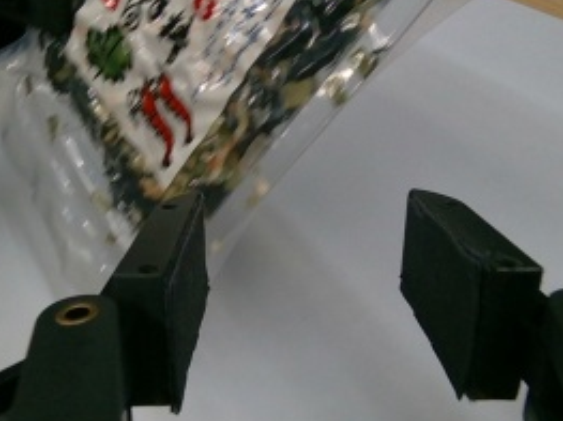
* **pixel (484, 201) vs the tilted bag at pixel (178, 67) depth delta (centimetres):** 9
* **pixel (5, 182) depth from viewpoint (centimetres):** 35
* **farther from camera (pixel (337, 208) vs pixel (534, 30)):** pixel (534, 30)
